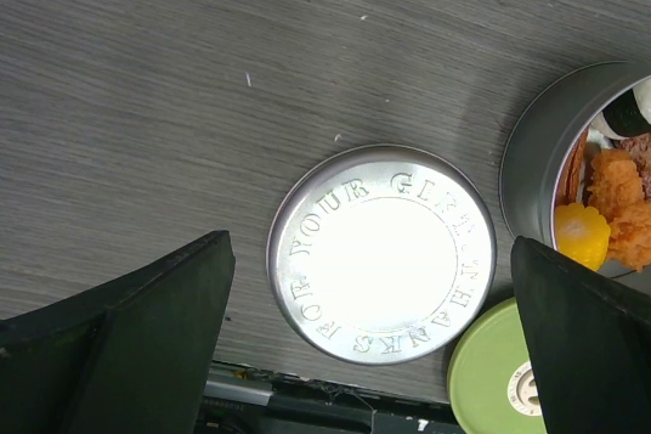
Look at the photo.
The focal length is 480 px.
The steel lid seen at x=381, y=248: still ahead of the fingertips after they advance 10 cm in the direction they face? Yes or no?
No.

